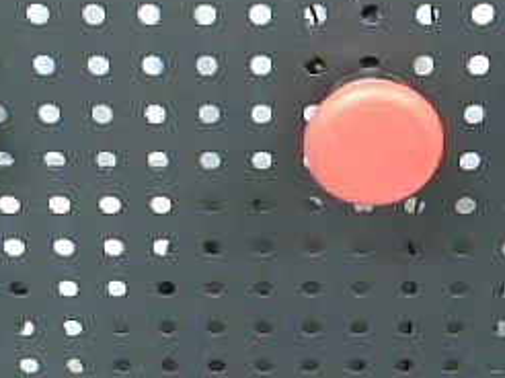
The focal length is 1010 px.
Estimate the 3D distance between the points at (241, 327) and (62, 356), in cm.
6.2
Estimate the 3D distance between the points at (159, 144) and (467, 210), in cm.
9.8
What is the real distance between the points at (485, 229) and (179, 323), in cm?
10.5
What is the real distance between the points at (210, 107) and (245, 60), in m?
0.018
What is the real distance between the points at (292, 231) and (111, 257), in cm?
5.9
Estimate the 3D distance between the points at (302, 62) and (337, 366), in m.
0.111
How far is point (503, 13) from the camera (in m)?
0.285
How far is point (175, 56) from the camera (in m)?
0.294
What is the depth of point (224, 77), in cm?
29.6
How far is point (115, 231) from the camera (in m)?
0.319
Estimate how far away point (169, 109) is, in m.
0.300
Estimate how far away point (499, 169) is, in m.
0.306
